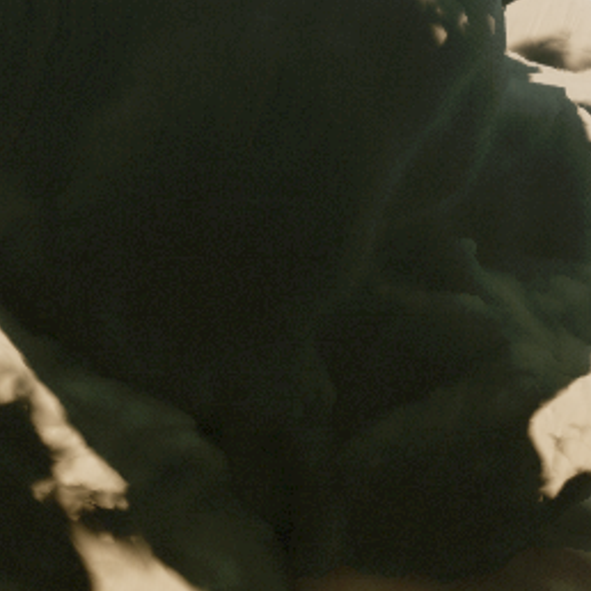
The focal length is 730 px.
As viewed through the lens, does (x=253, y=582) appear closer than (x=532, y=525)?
Yes

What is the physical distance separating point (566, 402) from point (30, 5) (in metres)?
29.1

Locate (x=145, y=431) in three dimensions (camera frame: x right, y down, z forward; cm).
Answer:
(-601, 558, 2929)

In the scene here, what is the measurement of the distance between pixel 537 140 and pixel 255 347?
24.2m

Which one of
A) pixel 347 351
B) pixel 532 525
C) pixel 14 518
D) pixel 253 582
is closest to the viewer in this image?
pixel 14 518

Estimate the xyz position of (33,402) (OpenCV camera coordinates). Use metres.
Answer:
(-9.25, 3.90, 26.18)

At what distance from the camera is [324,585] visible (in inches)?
1223

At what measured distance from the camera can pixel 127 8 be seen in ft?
116

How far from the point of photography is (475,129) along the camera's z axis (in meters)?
39.4

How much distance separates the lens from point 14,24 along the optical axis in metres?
35.3

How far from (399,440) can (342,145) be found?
1291 centimetres

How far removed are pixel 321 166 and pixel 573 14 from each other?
6599 centimetres

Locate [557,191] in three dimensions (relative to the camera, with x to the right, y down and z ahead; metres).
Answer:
(17.49, -6.50, 50.58)

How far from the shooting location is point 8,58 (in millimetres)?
35641

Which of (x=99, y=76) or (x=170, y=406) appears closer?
(x=170, y=406)

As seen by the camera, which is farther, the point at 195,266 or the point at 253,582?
the point at 195,266

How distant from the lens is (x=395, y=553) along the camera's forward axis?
107 feet

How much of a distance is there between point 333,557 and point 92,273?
53.8ft

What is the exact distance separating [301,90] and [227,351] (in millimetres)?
11413

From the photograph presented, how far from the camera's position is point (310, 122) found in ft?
107

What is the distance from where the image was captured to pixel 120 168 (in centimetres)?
3196

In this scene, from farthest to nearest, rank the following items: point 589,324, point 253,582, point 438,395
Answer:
point 589,324 > point 438,395 > point 253,582

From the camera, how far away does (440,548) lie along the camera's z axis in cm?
3210
